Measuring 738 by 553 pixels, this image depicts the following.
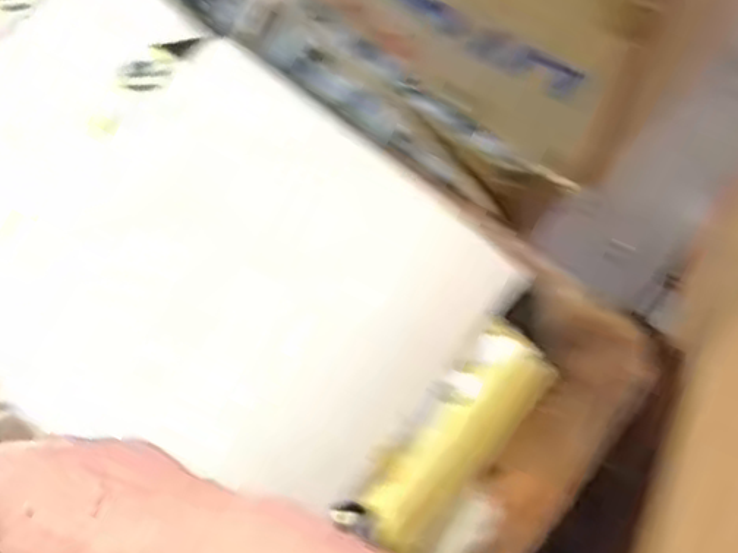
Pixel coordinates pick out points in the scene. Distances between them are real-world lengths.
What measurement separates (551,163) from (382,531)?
54.3 centimetres

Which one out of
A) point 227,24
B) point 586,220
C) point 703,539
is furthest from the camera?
point 586,220

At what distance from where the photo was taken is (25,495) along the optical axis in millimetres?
312

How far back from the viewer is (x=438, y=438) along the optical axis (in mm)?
555

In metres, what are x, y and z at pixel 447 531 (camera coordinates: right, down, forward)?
(0.046, 0.150, 0.556)

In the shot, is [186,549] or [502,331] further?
[502,331]

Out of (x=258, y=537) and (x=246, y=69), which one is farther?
(x=246, y=69)

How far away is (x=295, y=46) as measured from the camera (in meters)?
1.064

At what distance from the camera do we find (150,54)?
624 millimetres

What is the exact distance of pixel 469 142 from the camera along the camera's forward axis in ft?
3.244

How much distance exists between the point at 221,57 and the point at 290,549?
41.3 centimetres

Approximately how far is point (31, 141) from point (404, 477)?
32.0 centimetres

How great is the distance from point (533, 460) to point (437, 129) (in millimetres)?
499

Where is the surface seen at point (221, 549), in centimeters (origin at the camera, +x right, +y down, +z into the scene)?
(-4.6, 8.6, 29.5)

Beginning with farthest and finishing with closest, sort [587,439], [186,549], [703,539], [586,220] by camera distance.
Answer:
[586,220] > [587,439] > [703,539] > [186,549]

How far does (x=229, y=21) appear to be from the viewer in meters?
1.099

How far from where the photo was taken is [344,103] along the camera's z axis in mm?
1019

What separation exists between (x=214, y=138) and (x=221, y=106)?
22mm

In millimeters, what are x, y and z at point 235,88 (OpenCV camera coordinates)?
(-90, -127, 623)

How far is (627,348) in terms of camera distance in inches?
23.73

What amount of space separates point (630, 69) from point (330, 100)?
0.342 meters

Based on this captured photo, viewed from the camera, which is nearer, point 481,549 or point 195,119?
point 481,549

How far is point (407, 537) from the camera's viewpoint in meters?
0.541
